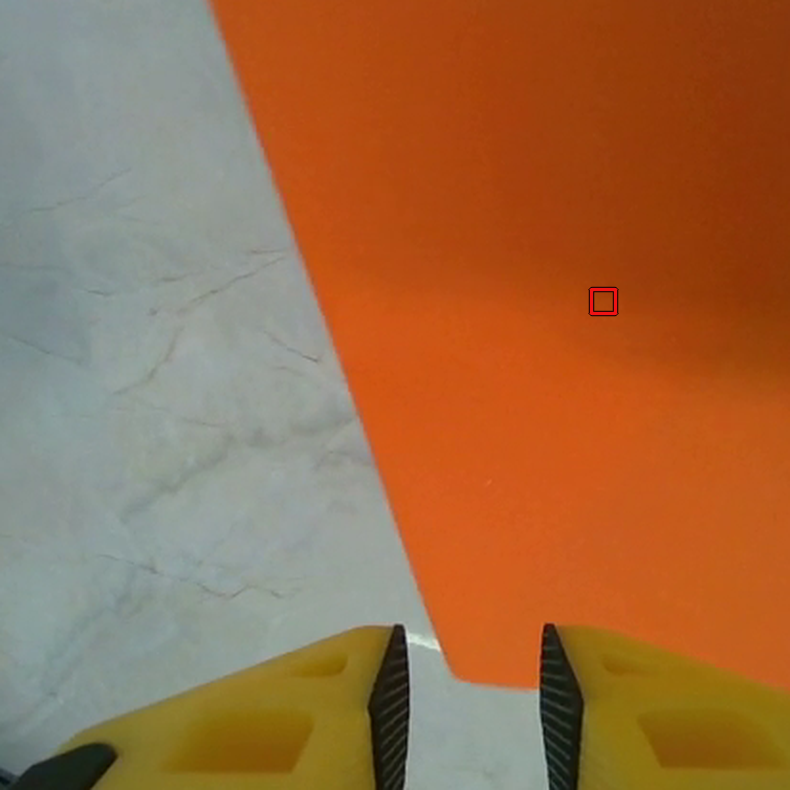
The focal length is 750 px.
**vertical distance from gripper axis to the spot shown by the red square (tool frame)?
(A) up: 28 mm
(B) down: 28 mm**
A

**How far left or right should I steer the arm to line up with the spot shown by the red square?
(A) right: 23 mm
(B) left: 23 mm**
A

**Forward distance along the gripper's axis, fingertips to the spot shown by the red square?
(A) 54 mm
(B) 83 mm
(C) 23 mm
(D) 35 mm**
A

